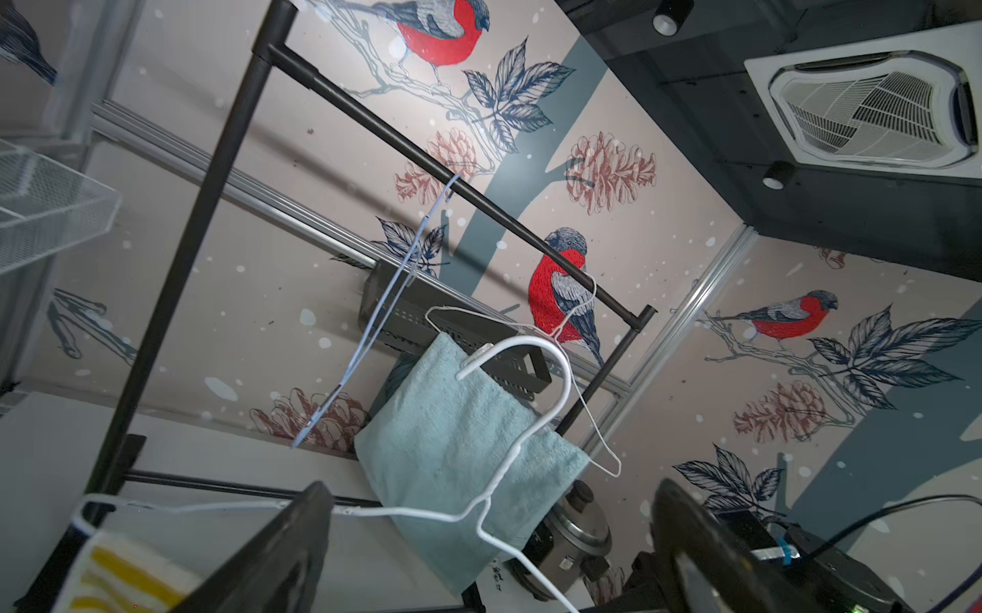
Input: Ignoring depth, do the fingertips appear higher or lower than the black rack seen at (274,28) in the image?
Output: lower
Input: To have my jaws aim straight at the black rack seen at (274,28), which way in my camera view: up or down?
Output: up
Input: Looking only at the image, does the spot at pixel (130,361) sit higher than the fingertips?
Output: yes
